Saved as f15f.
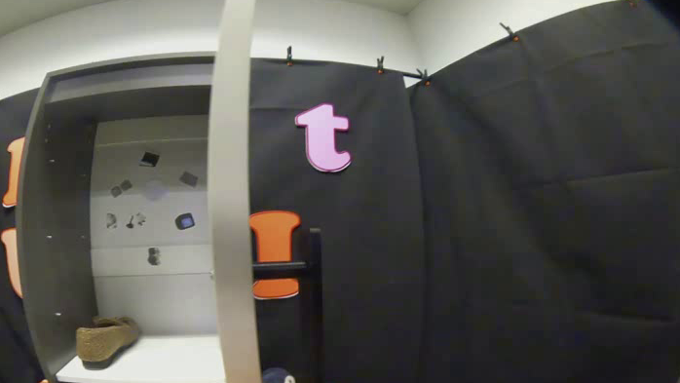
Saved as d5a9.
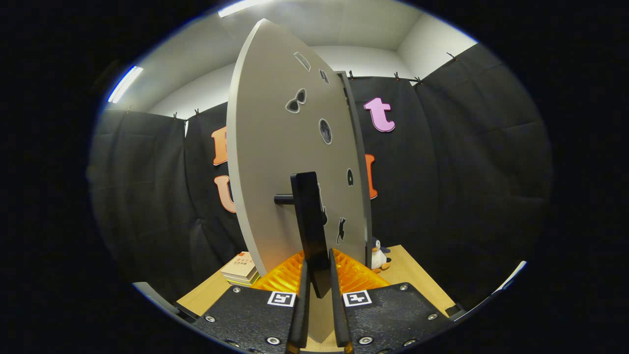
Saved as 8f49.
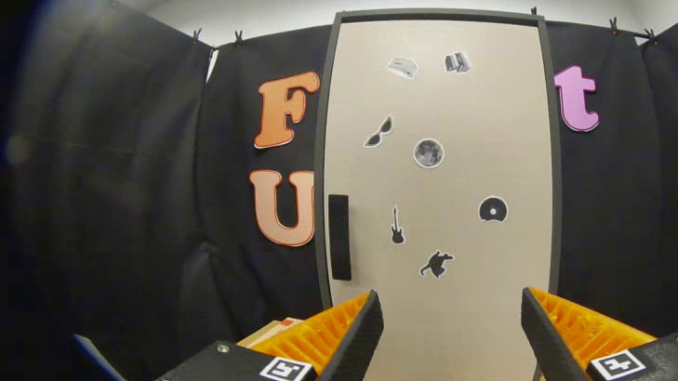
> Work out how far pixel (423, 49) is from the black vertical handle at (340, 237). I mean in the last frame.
343 millimeters.
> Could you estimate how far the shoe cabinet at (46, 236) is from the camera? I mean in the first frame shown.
372 millimeters.
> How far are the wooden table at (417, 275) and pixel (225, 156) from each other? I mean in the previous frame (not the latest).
1299 millimeters.
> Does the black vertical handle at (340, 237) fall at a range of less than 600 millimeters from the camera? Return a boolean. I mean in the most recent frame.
True
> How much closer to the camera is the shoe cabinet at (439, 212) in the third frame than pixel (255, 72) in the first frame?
584 millimeters.
